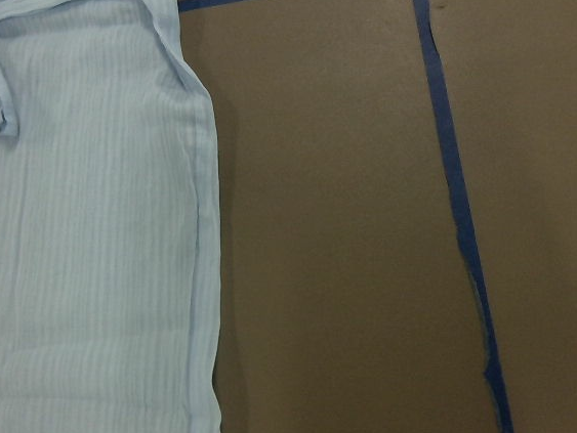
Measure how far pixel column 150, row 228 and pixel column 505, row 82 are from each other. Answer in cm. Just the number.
22.7
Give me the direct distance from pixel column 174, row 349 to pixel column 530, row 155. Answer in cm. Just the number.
22.5
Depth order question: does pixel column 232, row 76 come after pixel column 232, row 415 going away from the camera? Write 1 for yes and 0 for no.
1
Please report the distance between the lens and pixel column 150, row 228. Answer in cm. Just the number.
28.4
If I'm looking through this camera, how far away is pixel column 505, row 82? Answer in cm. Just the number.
27.7
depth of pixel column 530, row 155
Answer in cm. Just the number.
26.3
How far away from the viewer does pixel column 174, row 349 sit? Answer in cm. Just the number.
26.3
